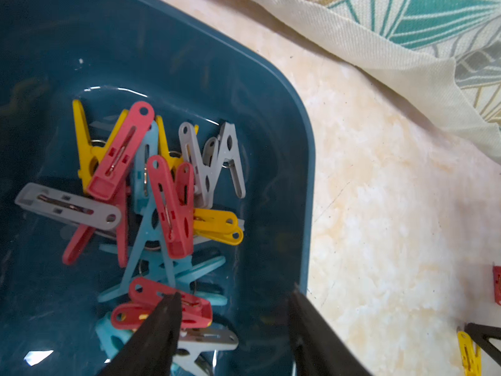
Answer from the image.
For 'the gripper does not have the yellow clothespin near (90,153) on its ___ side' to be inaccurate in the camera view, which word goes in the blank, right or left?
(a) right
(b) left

b

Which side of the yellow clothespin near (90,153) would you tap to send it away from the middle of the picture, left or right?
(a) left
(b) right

b

